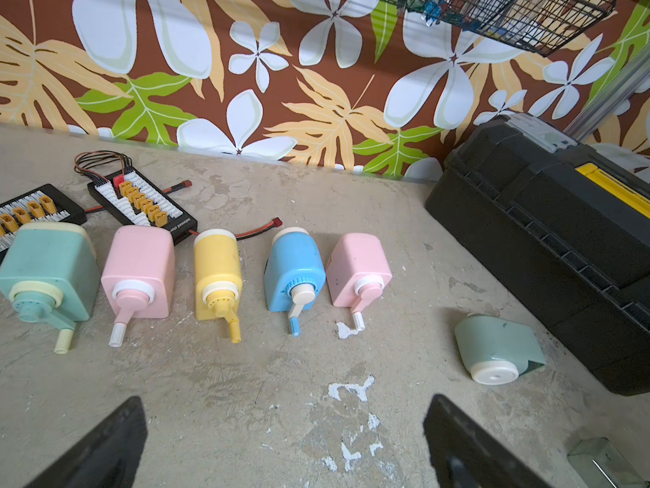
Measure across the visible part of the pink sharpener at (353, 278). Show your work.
Actual size ≈ 9.6 cm
Endpoints: (339, 306), (376, 237)
Apparent size = sqrt((376 - 339)^2 + (306 - 237)^2) = 78 px
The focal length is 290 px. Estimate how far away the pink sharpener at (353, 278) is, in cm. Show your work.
Distance from the camera = focal length * actual size / apparent size = 290 * 9.6 / 78 = 35.7 cm
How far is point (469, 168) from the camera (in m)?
0.48
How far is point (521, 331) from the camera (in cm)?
35.9
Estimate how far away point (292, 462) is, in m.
0.27
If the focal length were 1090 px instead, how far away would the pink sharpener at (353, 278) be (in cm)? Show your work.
Distance from the camera = focal length * actual size / apparent size = 1090 * 9.6 / 78 = 134.2 cm
